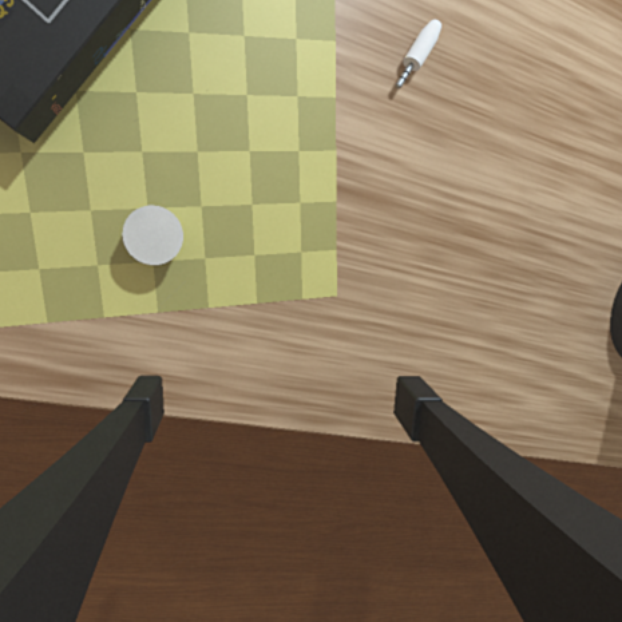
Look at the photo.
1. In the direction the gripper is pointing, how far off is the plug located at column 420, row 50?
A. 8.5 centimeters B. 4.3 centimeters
A. 8.5 centimeters
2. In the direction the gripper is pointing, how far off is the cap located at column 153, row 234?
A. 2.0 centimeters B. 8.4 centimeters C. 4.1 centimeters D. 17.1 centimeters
C. 4.1 centimeters
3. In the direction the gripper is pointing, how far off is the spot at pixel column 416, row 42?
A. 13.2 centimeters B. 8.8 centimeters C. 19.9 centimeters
B. 8.8 centimeters
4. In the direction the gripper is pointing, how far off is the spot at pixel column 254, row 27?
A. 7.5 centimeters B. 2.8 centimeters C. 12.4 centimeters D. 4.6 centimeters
A. 7.5 centimeters
